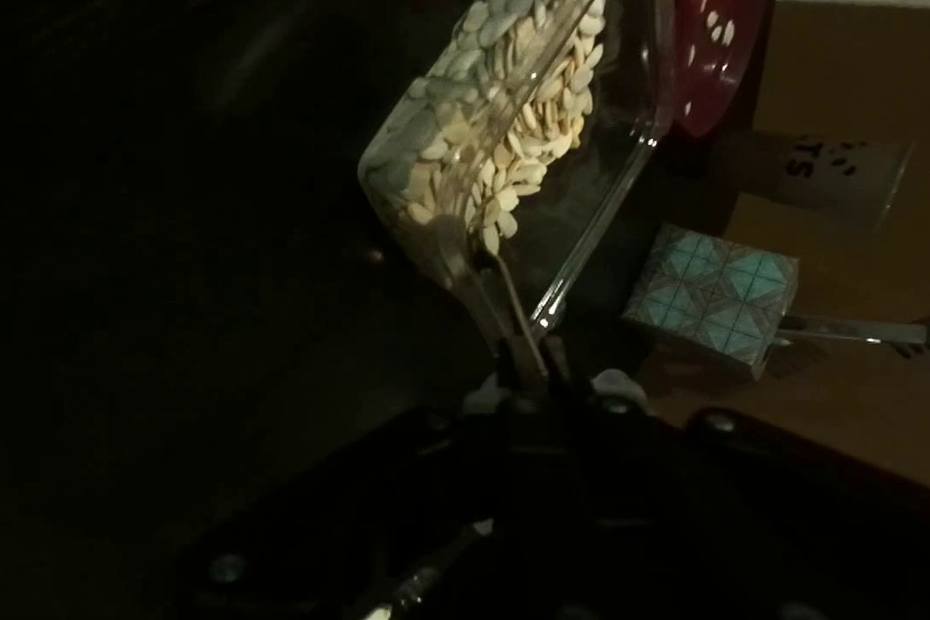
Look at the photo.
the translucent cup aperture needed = 7.3 cm
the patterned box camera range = 60.4 cm
